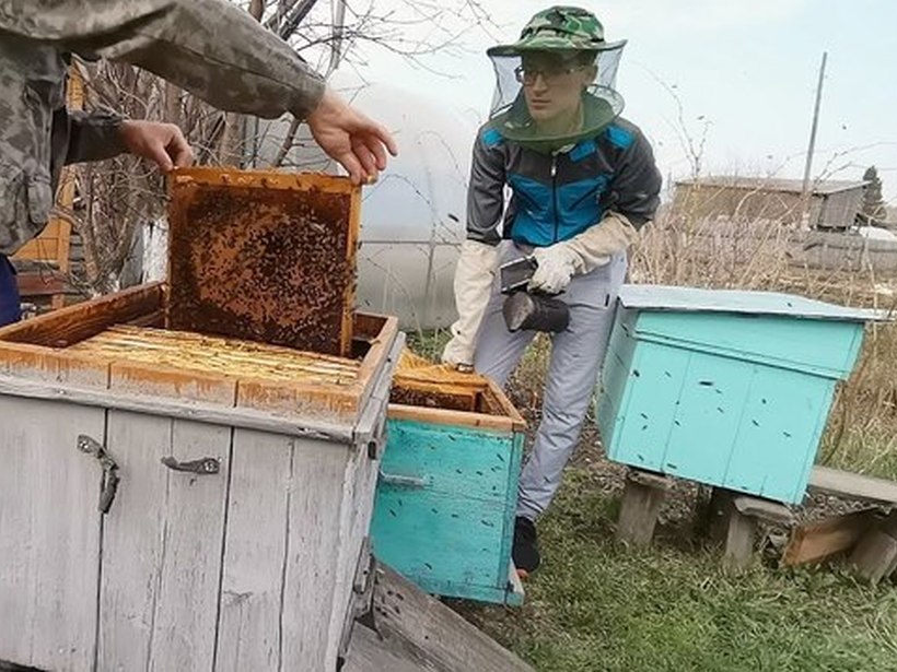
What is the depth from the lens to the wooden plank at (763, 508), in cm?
312.9
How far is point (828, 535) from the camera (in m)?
3.350
